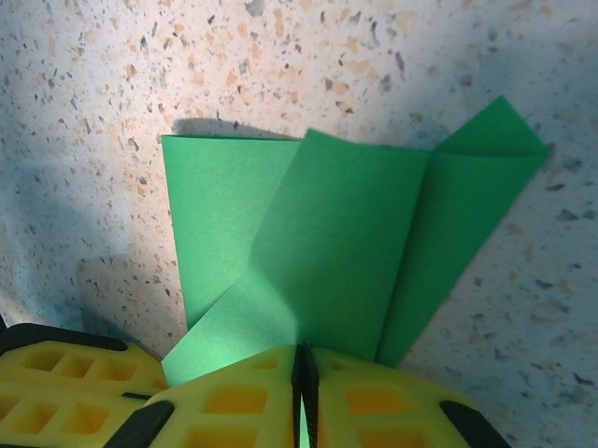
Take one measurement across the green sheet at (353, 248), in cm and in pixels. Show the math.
Actual span: about 4.7 cm
Endpoints: (342, 141), (366, 358)
Span in the image = sqrt((366 - 342)^2 + (358 - 141)^2) = 218 px
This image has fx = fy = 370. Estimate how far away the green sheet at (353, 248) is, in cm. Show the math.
Distance = focal length * actual span / span in the image = 370 * 4.7 / 218 = 8.0 cm
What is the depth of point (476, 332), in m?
0.069
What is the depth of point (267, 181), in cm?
8.1
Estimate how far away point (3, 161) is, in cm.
14.8
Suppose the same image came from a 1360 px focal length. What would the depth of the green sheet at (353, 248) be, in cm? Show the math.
Distance = focal length * actual span / span in the image = 1360 * 4.7 / 218 = 29.3 cm
